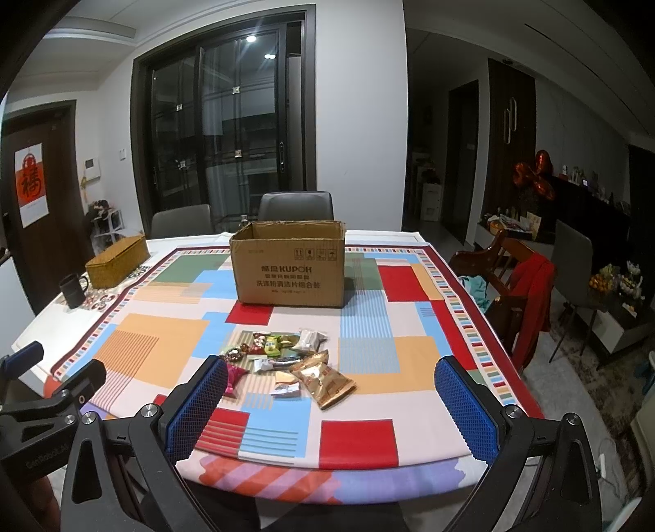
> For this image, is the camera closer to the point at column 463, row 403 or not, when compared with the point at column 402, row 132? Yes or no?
Yes.
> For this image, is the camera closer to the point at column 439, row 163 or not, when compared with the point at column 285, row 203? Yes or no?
No.
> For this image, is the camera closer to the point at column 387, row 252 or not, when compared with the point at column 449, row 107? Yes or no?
Yes.
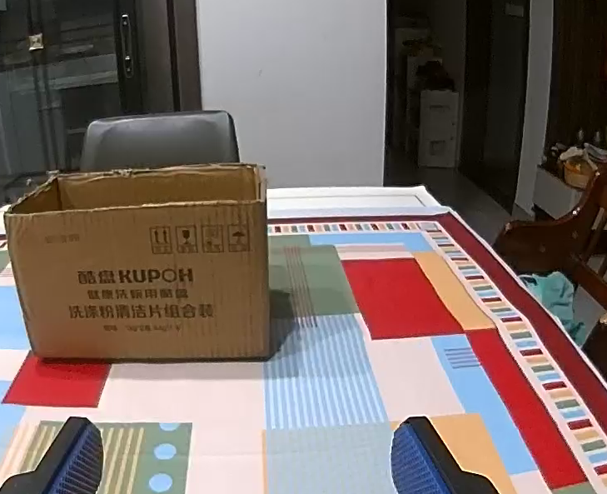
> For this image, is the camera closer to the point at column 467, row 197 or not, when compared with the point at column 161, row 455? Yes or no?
No.
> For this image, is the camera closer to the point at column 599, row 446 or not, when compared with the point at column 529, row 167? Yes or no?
Yes.
